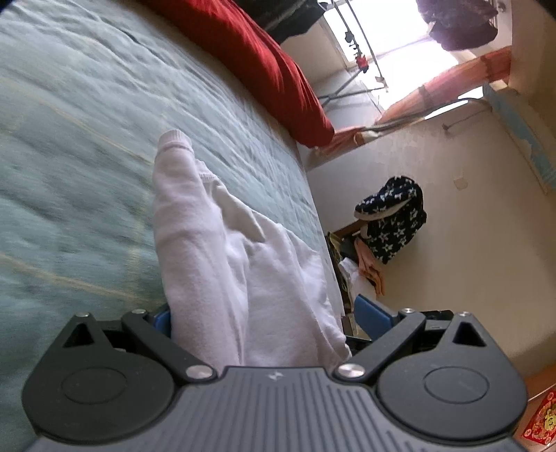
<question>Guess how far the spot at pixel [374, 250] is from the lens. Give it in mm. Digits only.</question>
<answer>1365</answer>
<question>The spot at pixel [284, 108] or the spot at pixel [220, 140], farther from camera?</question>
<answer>spot at pixel [284, 108]</answer>
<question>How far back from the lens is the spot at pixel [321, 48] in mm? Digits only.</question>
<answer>1991</answer>
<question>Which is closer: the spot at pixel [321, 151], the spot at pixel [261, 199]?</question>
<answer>spot at pixel [261, 199]</answer>
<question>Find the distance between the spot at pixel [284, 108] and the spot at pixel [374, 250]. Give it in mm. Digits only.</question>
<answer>935</answer>
